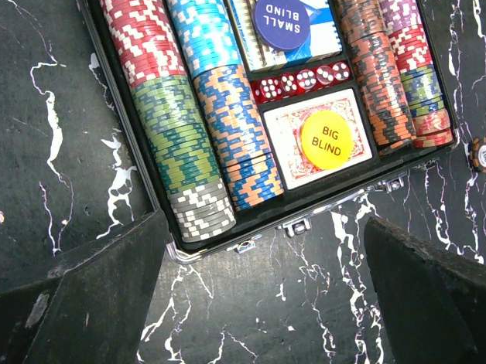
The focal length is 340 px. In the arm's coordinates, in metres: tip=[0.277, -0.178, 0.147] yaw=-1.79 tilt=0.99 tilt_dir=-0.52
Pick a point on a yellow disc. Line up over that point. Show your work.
Yellow disc: pixel (327, 141)
Where the gripper would land: (214, 213)
Error right in the picture ≈ 0.096 m
Error up in the picture ≈ 0.056 m
Picture right, in the arm's axes = (cos(yaw), sin(yaw)) = (cos(-1.79), sin(-1.79)) = (-0.217, -0.976)
Picture up, in the arm's axes = (-sin(yaw), cos(yaw)) = (0.976, -0.217)
Move = error right * picture right + error up * picture up = 0.096 * (-0.217, -0.976) + 0.056 * (0.976, -0.217) = (0.034, -0.106) m
Goal = tip + move = (0.277, -0.178) + (0.034, -0.106) = (0.311, -0.284) m
Length of the move = sqrt(0.034^2 + (-0.106)^2) = 0.111 m
Already lined up (within 0.02 m)? 0.111 >= 0.02, so no
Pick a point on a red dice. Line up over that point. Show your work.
Red dice: pixel (265, 87)
Where the gripper would land: (214, 213)
Error right in the picture ≈ 0.045 m
Error up in the picture ≈ 0.097 m
Picture right, in the arm's axes = (cos(yaw), sin(yaw)) = (cos(-1.79), sin(-1.79)) = (-0.217, -0.976)
Picture up, in the arm's axes = (-sin(yaw), cos(yaw)) = (0.976, -0.217)
Move = error right * picture right + error up * picture up = 0.045 * (-0.217, -0.976) + 0.097 * (0.976, -0.217) = (0.085, -0.065) m
Goal = tip + move = (0.277, -0.178) + (0.085, -0.065) = (0.362, -0.243) m
Length of the move = sqrt(0.085^2 + (-0.065)^2) = 0.107 m
Already lined up (within 0.02 m)? 0.107 >= 0.02, so no
